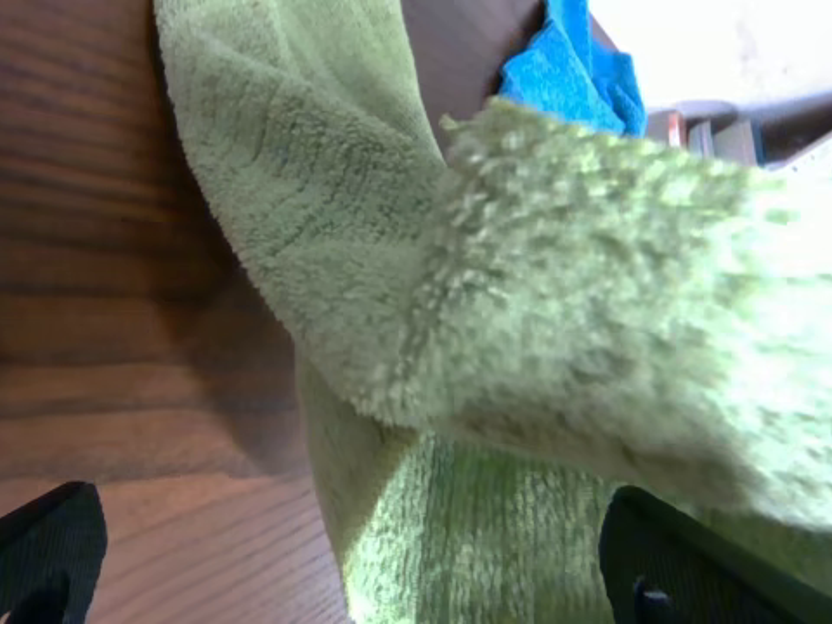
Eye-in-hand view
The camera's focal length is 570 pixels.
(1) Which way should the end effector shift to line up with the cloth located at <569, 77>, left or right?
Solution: Confirmed: right.
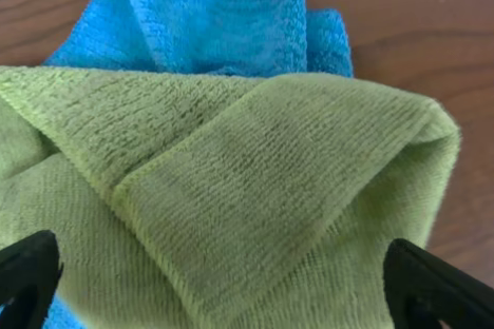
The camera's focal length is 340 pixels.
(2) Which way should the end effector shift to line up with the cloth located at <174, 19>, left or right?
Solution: Confirmed: left.
